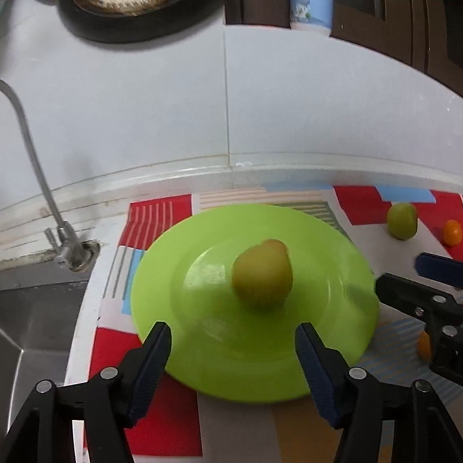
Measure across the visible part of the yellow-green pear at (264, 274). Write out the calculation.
True size ~ 4.7 cm
Endpoints: (231, 283), (291, 268)
Size in the image = sqrt((291 - 231)**2 + (283 - 268)**2) = 62 px
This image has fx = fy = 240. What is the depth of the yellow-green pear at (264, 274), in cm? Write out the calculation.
Depth = focal length * true size / size in the image = 240 * 4.7 / 62 = 18.2 cm
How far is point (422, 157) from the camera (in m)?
0.327
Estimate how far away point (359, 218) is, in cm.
29.6
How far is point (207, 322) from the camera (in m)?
0.191
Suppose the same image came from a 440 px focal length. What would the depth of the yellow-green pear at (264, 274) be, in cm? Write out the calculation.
Depth = focal length * true size / size in the image = 440 * 4.7 / 62 = 33.4 cm
